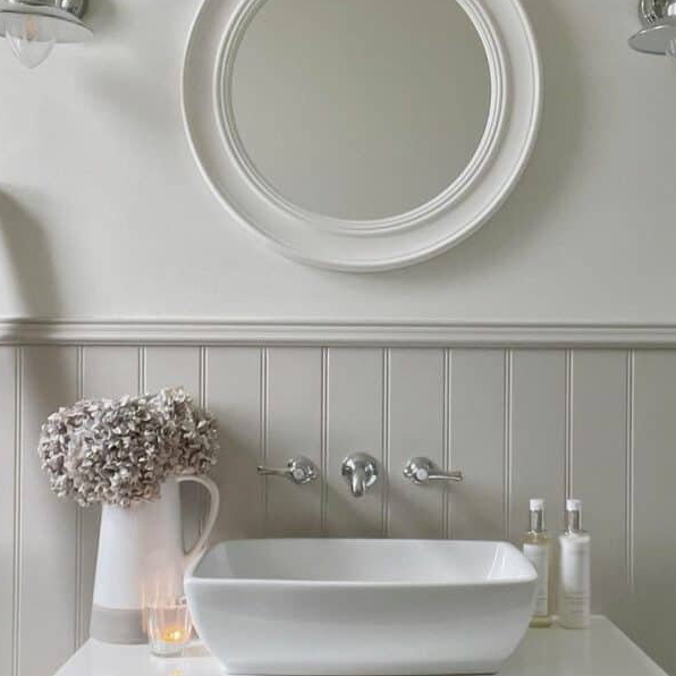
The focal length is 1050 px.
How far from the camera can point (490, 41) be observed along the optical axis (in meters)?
1.68

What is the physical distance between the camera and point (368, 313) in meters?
1.71

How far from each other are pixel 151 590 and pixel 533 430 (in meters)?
0.65

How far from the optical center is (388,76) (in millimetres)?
1700

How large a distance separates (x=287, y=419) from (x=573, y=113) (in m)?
0.68

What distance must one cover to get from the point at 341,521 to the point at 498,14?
2.81ft

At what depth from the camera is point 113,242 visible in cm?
171

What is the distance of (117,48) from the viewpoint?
1.70m

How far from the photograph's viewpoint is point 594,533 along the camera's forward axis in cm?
171

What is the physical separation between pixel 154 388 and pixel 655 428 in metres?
0.82

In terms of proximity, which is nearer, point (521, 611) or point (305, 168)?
point (521, 611)

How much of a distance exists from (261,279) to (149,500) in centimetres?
40

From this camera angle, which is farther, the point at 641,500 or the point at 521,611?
the point at 641,500

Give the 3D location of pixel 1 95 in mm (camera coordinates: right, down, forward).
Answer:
(-549, -395, 1716)

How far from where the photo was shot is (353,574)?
5.38 feet

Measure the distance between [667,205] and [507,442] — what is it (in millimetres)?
467

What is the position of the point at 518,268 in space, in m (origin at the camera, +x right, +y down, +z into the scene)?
(0.29, -0.11, 1.70)

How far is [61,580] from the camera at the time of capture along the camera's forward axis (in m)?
1.72

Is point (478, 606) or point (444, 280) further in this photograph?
point (444, 280)

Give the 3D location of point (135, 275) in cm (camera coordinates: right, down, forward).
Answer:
(-33, -10, 171)

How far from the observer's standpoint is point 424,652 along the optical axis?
52.5 inches
